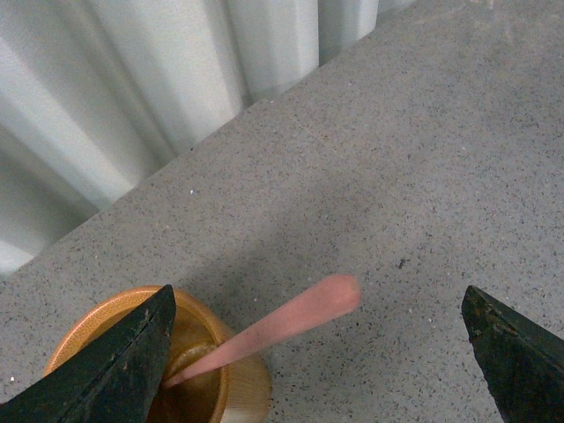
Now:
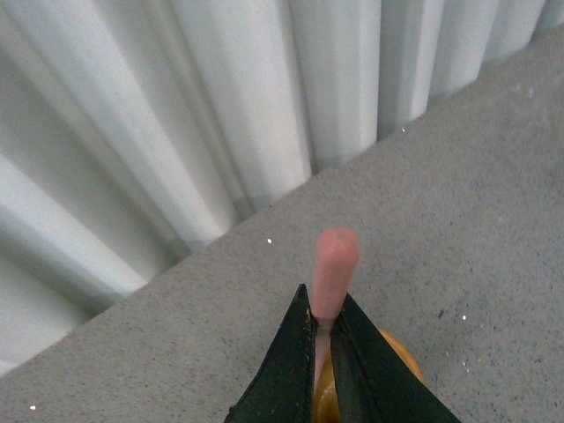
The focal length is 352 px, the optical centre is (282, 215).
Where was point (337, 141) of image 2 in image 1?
[271, 65]
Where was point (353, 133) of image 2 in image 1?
[290, 54]
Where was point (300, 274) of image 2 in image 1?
[230, 230]
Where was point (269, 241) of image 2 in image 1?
[191, 191]
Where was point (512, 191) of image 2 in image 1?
[475, 115]
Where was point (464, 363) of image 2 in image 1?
[430, 319]
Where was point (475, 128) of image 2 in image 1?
[431, 45]
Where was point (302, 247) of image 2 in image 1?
[233, 196]
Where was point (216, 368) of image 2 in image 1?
hidden
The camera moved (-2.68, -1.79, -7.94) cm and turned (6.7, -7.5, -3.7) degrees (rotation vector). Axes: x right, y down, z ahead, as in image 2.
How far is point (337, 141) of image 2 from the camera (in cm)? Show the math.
Match in image 1: (271, 65)
Lens distortion: small
Without the rotation = (271, 65) rotated by (-6.7, 7.5, 3.7) degrees = (325, 112)
Shift in y = 112 - 141 = -29 px
Pixels from centre = 112 - 215 = -103 px
Depth = (focal length * move down - pixels from centre * move ahead) / shift = (352 * (-1.79) - (-103) * (-7.94)) / (-29) = (-630.08 - 817.82) / (-29) = -1447.9 / (-29) = 49.9 cm
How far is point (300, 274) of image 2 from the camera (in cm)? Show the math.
Match in image 1: (230, 230)
Lens distortion: small
Without the rotation = (230, 230) rotated by (-6.7, 7.5, 3.7) degrees = (274, 269)
Shift in x = 274 - 300 = -26 px
Pixels from centre = 274 - 282 = -8 px
Depth = (focal length * move right - pixels from centre * move ahead) / shift = (352 * (-2.68) - (-8) * (-7.94)) / (-26) = (-943.36 - 63.52) / (-26) = -1006.88 / (-26) = 38.7 cm
